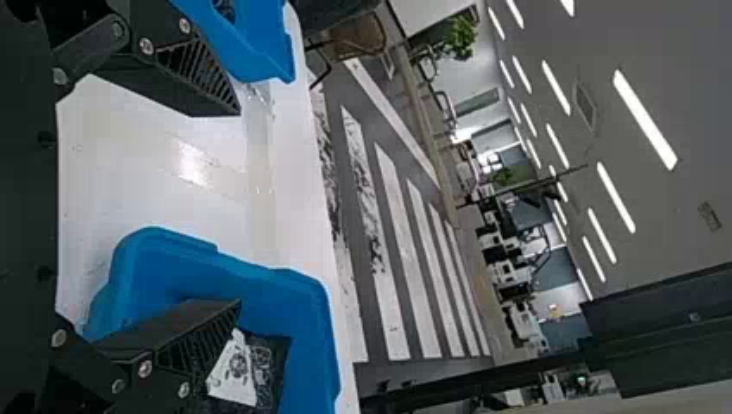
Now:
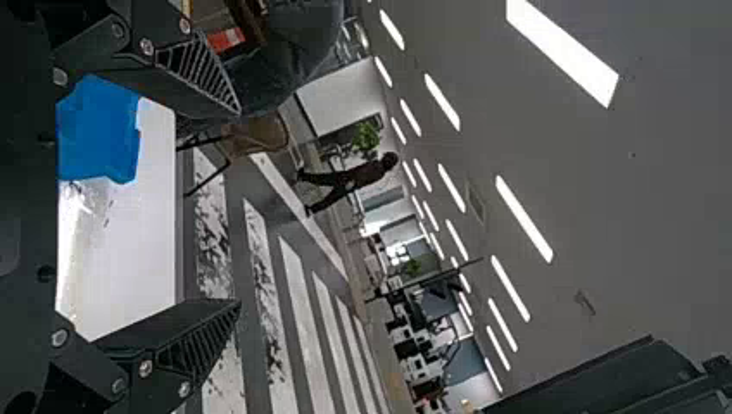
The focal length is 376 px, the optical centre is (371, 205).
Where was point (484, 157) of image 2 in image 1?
[602, 49]
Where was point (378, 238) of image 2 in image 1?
[470, 145]
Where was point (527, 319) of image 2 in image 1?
[632, 231]
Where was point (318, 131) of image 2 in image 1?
[408, 32]
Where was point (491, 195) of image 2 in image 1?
[605, 94]
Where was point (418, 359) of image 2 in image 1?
[506, 264]
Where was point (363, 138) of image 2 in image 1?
[457, 36]
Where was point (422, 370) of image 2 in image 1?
[509, 274]
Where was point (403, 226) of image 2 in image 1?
[496, 132]
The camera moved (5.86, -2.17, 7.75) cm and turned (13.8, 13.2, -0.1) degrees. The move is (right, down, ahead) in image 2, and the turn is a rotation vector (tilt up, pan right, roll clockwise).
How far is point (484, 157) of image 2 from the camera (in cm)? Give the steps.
Same point in image 1: (602, 49)
Lens distortion: small
Corrected for the turn = (602, 49) rotated by (-13.8, -13.2, 0.1) degrees = (486, 158)
Shift in x = 486 − 484 = 2 px, too small to triangulate
Estimated depth ≈ 513.6 cm
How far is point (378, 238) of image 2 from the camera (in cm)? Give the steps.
Same point in image 1: (470, 145)
Lens distortion: small
Corrected for the turn = (470, 145) rotated by (-13.8, -13.2, 0.1) degrees = (380, 237)
Shift in x = 380 − 378 = 2 px, too small to triangulate
Estimated depth ≈ 765.5 cm
